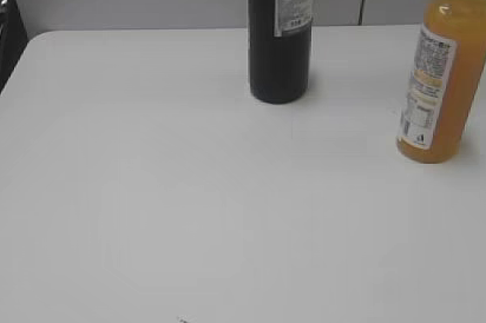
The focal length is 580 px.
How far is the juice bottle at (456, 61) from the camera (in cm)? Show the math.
True span ≈ 5.0 cm
Endpoints: (416, 49), (481, 70)
Span in pixels = √((481 - 416)² + (70 - 49)²) = 68 px
Distance from the camera = focal length × true span / span in pixels = 580 × 5.0 / 68 = 42.6 cm
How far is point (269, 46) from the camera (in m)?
0.532
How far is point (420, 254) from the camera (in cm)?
44.0
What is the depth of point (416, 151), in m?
0.501
